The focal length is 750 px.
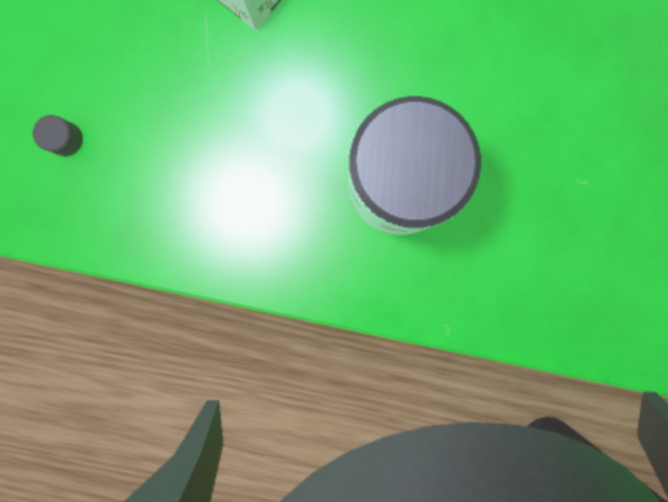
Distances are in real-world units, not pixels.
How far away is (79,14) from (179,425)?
0.815 metres

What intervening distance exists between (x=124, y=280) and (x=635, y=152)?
1.127 feet

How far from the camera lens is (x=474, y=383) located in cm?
117.5

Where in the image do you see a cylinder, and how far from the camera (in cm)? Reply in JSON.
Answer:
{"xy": [57, 135], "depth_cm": 46.5}

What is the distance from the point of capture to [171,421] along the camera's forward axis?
1.183 meters

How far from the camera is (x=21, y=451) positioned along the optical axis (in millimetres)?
1186

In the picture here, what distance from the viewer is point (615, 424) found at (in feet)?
3.840

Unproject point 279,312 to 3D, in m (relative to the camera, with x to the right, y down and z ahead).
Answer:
(-0.035, 0.040, 0.488)

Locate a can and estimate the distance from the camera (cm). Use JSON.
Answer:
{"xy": [413, 165], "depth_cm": 36.4}

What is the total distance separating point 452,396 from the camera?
1175 millimetres

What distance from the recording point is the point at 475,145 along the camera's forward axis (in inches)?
14.40

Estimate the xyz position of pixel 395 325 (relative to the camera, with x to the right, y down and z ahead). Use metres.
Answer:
(0.040, 0.048, 0.486)

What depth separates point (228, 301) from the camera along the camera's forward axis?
1.602ft

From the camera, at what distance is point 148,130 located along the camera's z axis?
489 millimetres
